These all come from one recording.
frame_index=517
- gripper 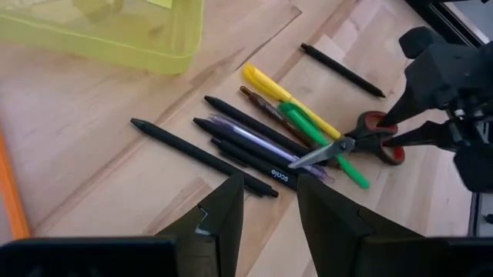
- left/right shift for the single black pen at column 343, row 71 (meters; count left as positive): -0.120
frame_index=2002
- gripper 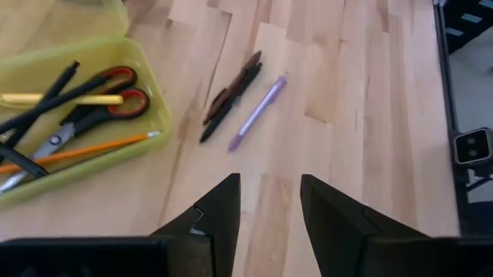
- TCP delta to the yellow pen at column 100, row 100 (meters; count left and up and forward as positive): 0.177, 0.003, 0.180
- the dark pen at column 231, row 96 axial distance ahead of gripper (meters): 0.237
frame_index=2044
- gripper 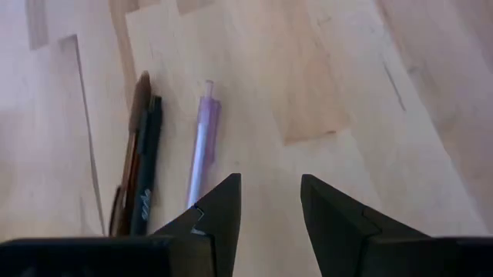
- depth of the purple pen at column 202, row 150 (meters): 0.166
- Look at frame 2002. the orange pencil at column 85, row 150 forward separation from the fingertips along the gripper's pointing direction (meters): 0.155
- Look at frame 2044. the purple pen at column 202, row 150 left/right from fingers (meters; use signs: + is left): 0.041
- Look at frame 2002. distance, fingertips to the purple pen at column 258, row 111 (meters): 0.232
